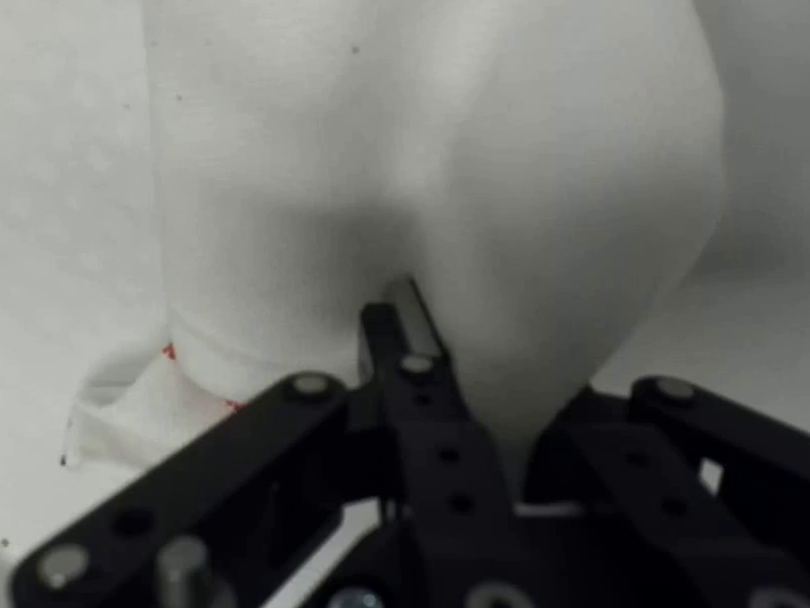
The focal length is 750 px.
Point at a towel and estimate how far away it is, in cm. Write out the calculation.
Pixel: (276, 68)
Edge pixels: (159, 180), (724, 180)
Apparent size = 724 - 159 = 565 px
True size ≈ 12.0 cm
Distance from the camera = focal length × true size / apparent size = 750 × 12.0 / 565 = 15.9 cm
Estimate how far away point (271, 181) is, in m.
0.170
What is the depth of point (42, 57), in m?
0.190
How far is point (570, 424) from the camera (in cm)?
10.8
